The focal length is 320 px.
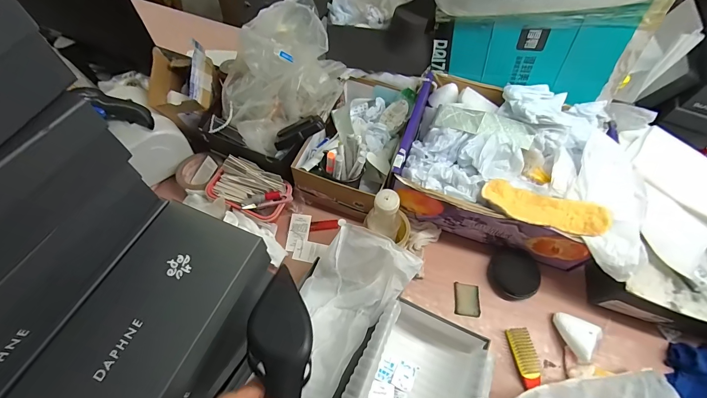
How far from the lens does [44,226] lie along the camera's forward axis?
0.351 meters

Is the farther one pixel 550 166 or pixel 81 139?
pixel 550 166

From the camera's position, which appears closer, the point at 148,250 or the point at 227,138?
the point at 148,250

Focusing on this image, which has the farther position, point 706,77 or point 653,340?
point 706,77

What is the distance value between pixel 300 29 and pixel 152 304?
56.3 centimetres

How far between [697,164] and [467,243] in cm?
47.5

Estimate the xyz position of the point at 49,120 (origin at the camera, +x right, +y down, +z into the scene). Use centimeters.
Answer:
(-29.8, -7.7, 31.8)

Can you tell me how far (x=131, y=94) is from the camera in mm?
706

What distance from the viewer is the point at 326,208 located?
72.1 centimetres

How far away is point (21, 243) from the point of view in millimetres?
334

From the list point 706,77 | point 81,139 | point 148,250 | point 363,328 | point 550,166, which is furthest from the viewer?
point 706,77

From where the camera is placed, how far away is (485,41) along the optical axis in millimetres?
633

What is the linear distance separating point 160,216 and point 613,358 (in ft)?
2.633

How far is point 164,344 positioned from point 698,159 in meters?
0.984

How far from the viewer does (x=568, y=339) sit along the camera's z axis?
0.570 m

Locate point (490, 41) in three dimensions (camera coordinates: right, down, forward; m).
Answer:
(0.268, -0.308, 0.631)

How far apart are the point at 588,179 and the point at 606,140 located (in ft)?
0.239

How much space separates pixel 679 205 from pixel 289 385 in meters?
0.807

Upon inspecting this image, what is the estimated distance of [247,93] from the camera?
66.3 centimetres

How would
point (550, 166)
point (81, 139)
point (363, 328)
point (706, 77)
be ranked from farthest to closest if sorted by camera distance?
point (706, 77) → point (550, 166) → point (363, 328) → point (81, 139)

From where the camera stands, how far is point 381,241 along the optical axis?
55.4 cm

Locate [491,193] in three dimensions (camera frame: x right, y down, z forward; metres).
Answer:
(0.243, -0.010, 0.569)

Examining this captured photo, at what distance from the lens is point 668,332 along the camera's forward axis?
59.5 centimetres
